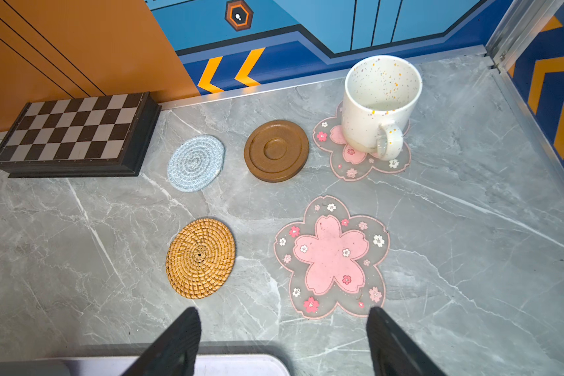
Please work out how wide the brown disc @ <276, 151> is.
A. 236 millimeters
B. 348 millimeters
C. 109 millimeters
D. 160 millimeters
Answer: C. 109 millimeters
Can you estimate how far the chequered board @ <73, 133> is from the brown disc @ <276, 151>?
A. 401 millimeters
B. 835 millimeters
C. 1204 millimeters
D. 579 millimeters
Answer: A. 401 millimeters
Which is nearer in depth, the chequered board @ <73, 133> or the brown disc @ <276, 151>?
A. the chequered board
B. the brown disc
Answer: B. the brown disc
